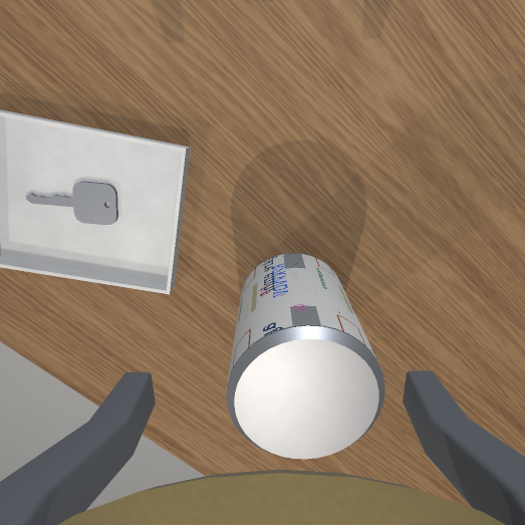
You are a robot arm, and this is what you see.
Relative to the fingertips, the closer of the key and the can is the can.
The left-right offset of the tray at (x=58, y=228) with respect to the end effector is 145 mm to the left.
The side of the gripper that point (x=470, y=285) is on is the right.
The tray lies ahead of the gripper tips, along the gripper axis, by 152 mm.
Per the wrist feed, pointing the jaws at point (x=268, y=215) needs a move up.
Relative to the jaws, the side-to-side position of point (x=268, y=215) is 7 mm to the left.
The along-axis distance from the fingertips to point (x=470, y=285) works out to 162 mm.
